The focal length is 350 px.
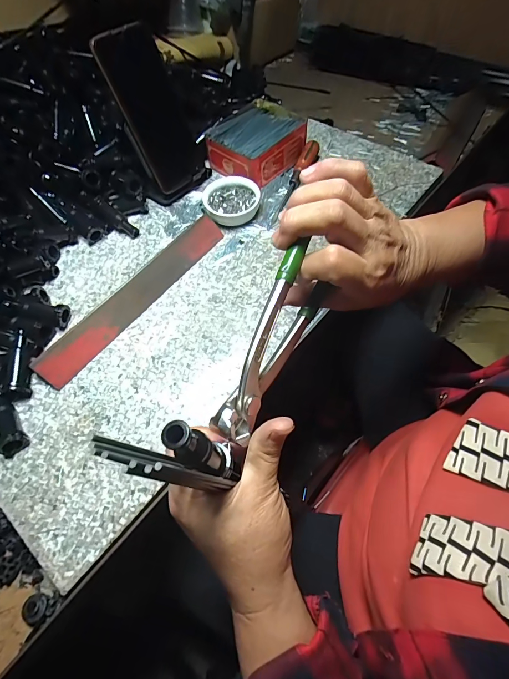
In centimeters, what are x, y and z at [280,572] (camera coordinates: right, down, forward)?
(1.5, 13.9, 21.0)

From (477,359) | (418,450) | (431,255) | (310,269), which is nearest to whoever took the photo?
(310,269)

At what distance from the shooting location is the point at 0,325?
1.260 ft

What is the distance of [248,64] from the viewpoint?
0.72 metres

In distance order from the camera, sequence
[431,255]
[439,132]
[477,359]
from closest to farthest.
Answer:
[431,255] < [439,132] < [477,359]

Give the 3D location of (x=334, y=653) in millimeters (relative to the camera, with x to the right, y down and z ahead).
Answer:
(48, 188, 210)

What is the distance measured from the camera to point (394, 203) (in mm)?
468

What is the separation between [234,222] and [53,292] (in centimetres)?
23.9

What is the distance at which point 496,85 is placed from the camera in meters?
0.58

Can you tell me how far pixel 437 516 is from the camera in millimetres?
238

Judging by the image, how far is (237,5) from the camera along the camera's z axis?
0.62 metres

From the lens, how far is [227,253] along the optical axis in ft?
1.45

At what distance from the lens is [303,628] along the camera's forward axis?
0.701ft

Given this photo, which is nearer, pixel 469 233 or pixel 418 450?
pixel 469 233

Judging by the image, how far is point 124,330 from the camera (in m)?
0.39

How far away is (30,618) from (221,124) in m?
0.59

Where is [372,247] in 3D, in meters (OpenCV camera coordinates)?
(0.076, -0.059, 0.227)

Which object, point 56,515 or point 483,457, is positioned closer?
point 483,457

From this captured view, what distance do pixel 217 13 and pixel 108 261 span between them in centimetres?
53.9

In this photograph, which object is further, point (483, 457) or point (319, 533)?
point (319, 533)

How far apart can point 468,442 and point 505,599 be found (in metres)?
0.10

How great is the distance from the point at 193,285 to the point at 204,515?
275mm
